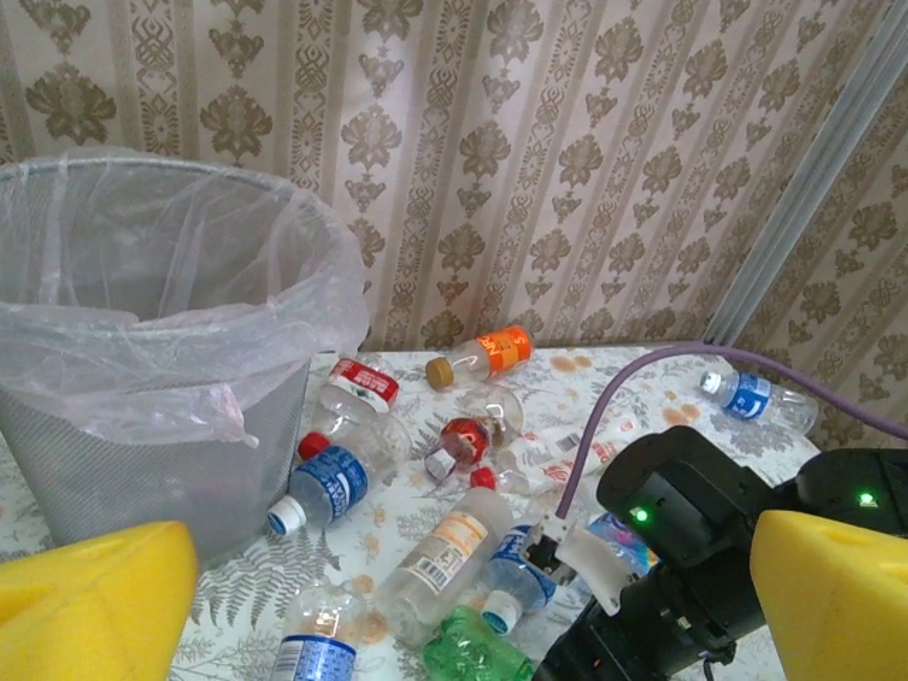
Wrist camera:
Q: For a robot that picked up the white cap located at x=285, y=517, which way would it carry it to reach the white-labelled bottle located at x=423, y=588, left or right in the frame?
A: right
Q: Holding the blue-labelled bottle located at x=329, y=483 in place, would the gripper need a rightward shift to come in line with it? Reply YES or NO.
A: NO
Q: In camera terms, the target is the green bottle located at x=468, y=651: what left/right, up/down and forward/back move should the blue-labelled bottle located at x=329, y=483 make to get there?
A: right by 127 mm, down by 108 mm, back by 88 mm
Q: To head to the green bottle located at x=468, y=651, should the white cap located at x=285, y=517 move down or up in the image?
A: down
Q: To put the white-labelled bottle located at x=423, y=588 at the blue-labelled bottle located at x=329, y=483, which way in the frame must it move? Answer with up or down.
A: up
